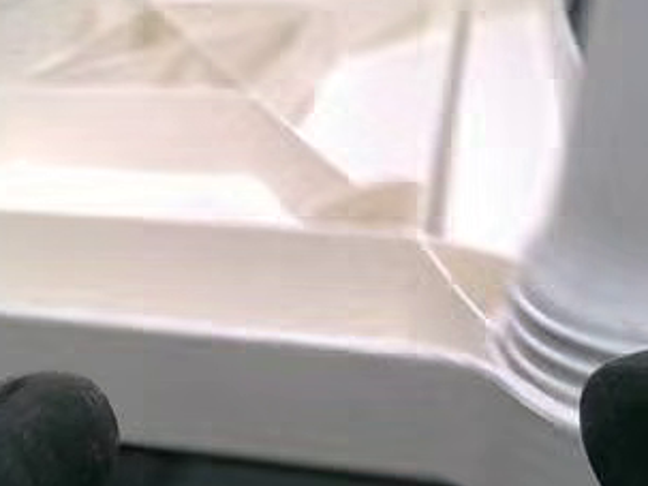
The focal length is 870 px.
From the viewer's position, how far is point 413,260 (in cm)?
16.6

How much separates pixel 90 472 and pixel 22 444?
0.049ft

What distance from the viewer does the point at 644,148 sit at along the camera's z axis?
0.428ft

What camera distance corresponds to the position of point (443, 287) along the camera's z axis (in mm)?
164

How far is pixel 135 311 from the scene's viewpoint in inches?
7.18

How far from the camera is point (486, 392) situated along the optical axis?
0.496ft

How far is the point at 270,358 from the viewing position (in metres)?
0.162

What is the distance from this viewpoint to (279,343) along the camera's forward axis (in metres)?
0.160

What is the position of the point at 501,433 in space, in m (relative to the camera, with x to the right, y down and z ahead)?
(0.031, 0.034, 0.153)

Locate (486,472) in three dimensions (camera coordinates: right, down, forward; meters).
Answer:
(0.030, 0.042, 0.158)

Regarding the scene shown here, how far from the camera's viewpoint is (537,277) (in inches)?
5.94

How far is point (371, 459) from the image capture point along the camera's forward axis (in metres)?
0.167

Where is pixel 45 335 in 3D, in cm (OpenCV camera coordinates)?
(-5.6, 1.8, 16.9)
